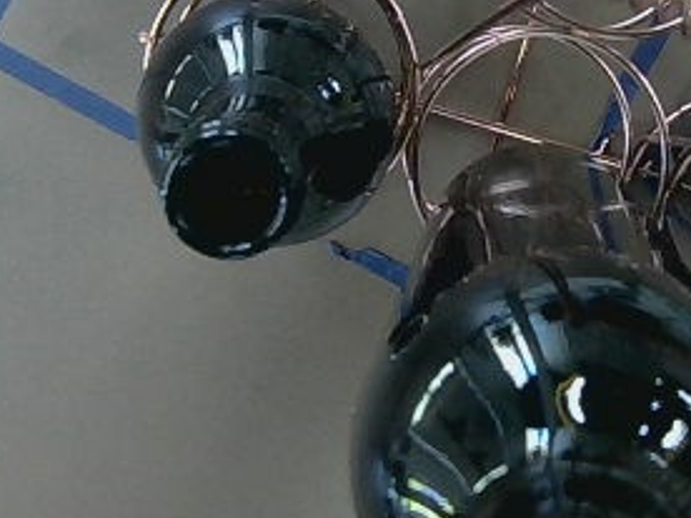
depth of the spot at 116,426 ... 51cm.
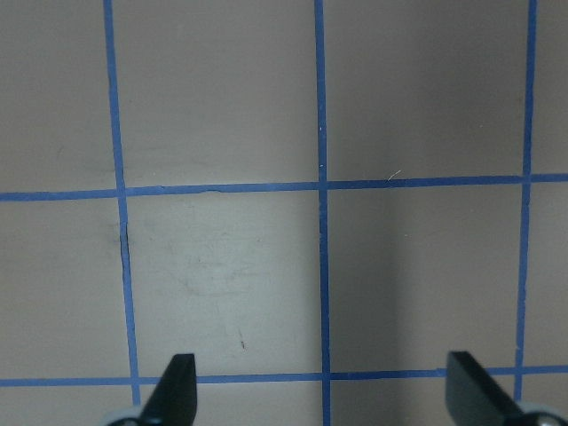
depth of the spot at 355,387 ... 52cm.
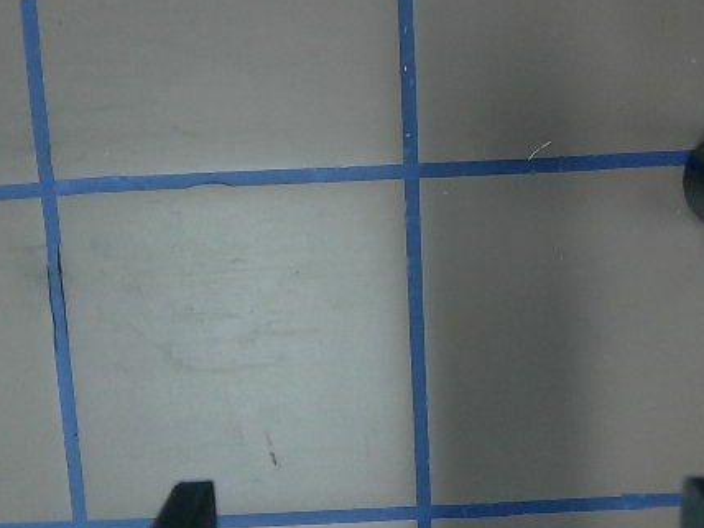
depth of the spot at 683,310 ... 51cm.
